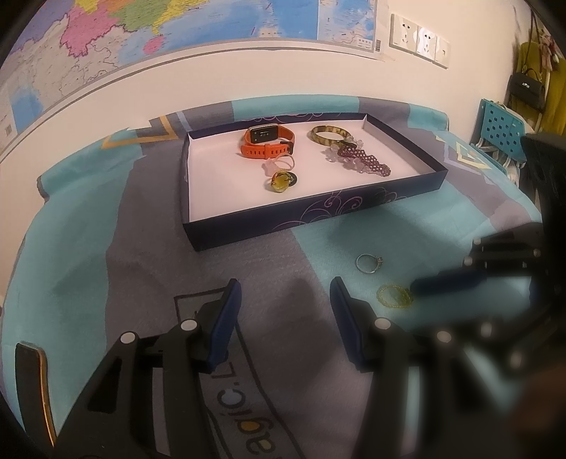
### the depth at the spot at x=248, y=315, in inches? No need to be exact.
5

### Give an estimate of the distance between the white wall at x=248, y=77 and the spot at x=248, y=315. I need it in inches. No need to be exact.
14

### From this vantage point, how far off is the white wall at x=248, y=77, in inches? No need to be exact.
12

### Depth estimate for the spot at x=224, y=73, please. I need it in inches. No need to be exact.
11

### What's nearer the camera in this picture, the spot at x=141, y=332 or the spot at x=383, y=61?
spot at x=141, y=332

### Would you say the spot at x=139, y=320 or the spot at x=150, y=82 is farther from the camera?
spot at x=150, y=82

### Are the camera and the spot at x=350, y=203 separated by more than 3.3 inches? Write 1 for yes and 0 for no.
1

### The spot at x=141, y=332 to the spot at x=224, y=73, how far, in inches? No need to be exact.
14

